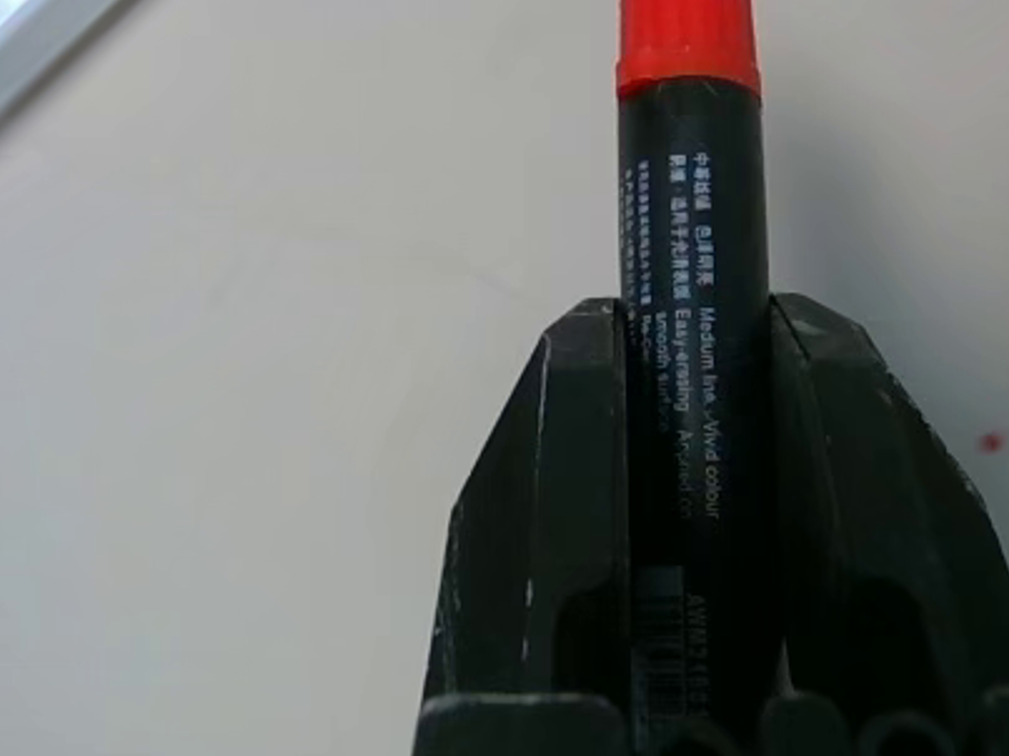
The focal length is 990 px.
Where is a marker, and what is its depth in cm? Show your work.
Position in the image: (694, 264)
Endpoints: (627, 312), (767, 308)
Apparent span = sqrt((767 - 627)^2 + (312 - 308)^2) = 140 px
Real span: about 1.6 cm
Distance = focal length * real span / apparent span = 990 * 1.6 / 140 = 11.3 cm
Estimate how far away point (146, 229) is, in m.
0.206
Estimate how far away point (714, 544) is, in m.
0.101
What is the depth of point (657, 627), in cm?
9.9
